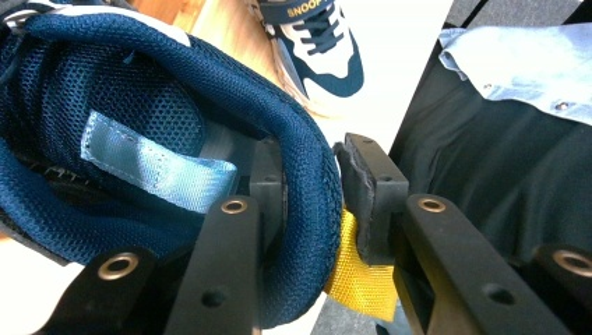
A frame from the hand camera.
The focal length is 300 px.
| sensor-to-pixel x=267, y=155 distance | 4 inches |
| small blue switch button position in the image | Can't see any small blue switch button |
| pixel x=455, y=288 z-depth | 2 inches |
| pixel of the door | Can't see any door |
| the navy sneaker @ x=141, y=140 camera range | 5 inches |
